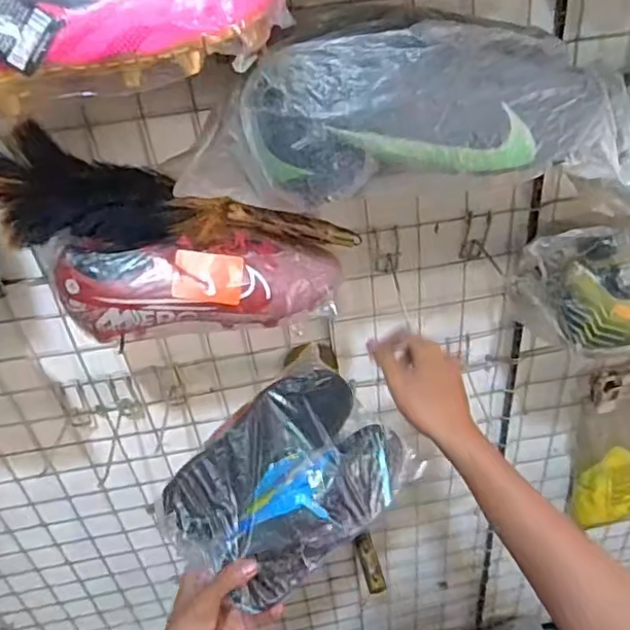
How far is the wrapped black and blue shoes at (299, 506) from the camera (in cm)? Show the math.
Edge pixels: (178, 553), (354, 393)
Actual size ≈ 21.7 cm
Size in the image = √((354 - 178)² + (553 - 393)²) = 238 px
Focal length ≈ 620 px
Distance = focal length · actual size / size in the image = 620 · 21.7 / 238 = 56.5 cm
